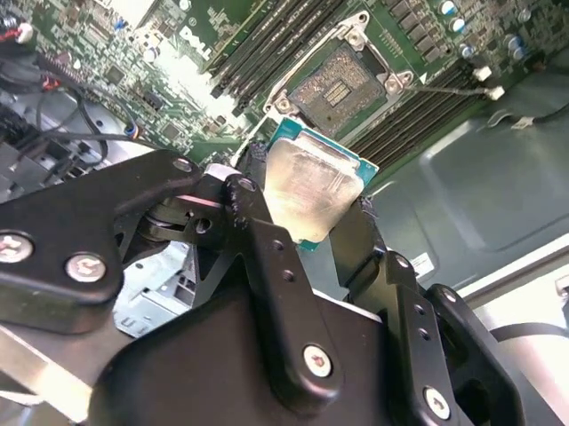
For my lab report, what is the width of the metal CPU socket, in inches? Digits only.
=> 2.3
